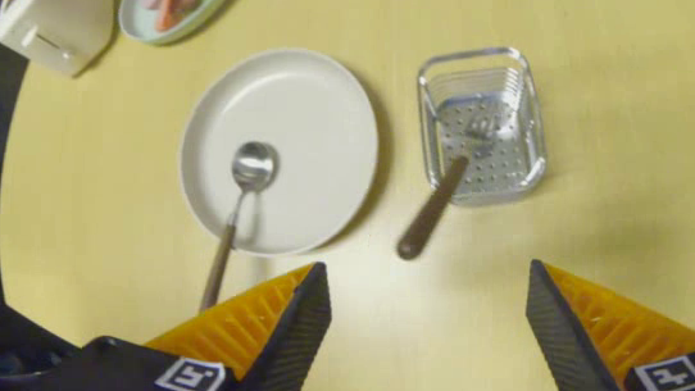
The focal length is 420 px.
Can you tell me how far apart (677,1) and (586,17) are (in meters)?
0.116

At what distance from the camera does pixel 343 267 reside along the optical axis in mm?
357

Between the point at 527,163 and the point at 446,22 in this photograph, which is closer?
the point at 527,163

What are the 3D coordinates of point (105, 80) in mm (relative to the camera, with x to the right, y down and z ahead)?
(-360, -164, 517)

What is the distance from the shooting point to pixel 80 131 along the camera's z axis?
1.685 ft

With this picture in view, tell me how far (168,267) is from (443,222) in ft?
0.947

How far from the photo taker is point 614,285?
0.277 m

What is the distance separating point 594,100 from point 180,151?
0.397 metres

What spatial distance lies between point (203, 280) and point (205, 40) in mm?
315

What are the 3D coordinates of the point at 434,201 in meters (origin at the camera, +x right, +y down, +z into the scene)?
(0.049, 0.005, 0.238)

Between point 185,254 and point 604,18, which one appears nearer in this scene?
point 604,18

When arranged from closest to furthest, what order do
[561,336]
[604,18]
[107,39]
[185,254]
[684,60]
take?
[561,336] < [684,60] < [604,18] < [185,254] < [107,39]

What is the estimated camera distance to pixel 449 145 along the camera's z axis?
329 mm

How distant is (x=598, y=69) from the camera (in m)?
0.310

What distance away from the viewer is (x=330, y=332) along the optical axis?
1.145 ft

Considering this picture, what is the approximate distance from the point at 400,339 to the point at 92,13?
2.023ft

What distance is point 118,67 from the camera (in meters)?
0.513

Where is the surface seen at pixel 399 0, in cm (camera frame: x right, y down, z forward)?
(4.7, -23.0, 38.9)

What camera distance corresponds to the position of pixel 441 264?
12.96 inches

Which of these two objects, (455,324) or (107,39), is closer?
(455,324)

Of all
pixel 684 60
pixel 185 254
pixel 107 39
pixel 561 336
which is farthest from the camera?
pixel 107 39

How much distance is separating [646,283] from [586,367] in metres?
0.257

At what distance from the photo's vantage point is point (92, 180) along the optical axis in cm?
48.4
